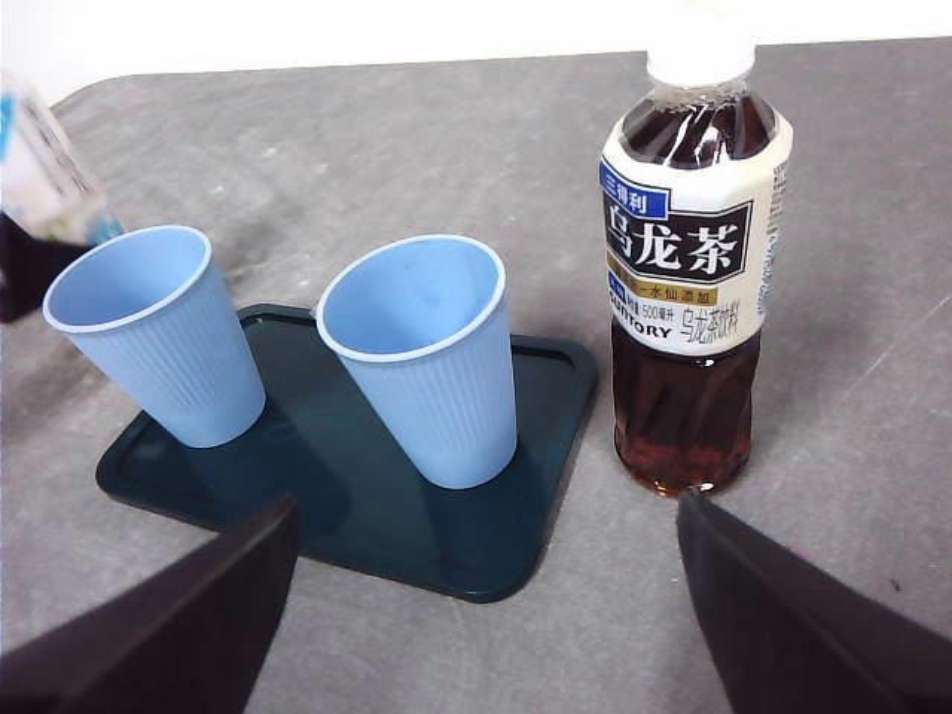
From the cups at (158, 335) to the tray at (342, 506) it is 12 centimeters.
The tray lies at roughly 34 centimeters from the camera.
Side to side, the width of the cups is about 7 centimeters.
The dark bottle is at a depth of 22 centimeters.
